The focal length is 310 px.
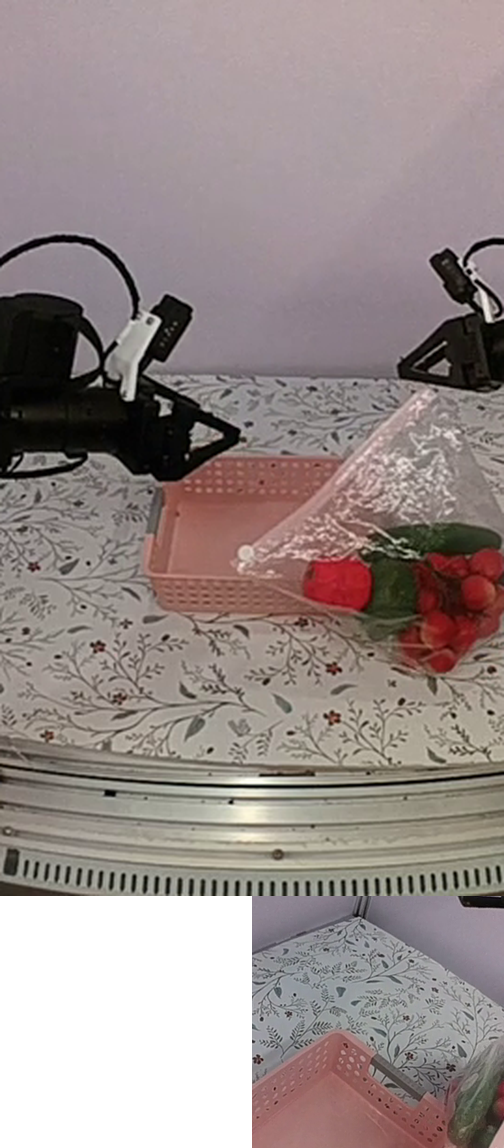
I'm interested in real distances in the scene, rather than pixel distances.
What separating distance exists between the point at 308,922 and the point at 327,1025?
0.35 meters

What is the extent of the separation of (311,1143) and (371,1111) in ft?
0.32

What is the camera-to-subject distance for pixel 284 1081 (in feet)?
1.17

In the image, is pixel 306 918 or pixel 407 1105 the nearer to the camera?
pixel 407 1105

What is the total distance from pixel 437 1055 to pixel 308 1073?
23.4cm

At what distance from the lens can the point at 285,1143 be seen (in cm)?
35.5

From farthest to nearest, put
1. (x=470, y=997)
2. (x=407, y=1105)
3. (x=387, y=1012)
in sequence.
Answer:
(x=470, y=997) → (x=387, y=1012) → (x=407, y=1105)

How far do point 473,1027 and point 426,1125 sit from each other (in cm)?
29.0

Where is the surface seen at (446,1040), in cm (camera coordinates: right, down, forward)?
(12.6, 3.3, 56.1)

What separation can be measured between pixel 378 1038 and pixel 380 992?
0.12 meters

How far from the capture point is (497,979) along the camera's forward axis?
0.73 m

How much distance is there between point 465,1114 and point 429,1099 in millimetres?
71

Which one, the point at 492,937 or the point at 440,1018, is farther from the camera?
the point at 492,937

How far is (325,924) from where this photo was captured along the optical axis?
77.2 centimetres

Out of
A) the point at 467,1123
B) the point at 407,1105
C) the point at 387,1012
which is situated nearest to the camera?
the point at 467,1123

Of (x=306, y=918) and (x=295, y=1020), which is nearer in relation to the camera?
(x=295, y=1020)

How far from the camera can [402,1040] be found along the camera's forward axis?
534 mm

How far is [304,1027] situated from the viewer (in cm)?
50.2

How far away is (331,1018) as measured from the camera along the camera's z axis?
532 mm

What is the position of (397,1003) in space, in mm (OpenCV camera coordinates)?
(39, -37, 601)

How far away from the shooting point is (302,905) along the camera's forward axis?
0.68 metres

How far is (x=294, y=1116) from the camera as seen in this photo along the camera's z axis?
384 mm

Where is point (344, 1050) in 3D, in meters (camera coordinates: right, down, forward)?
(-0.045, 0.038, 0.414)
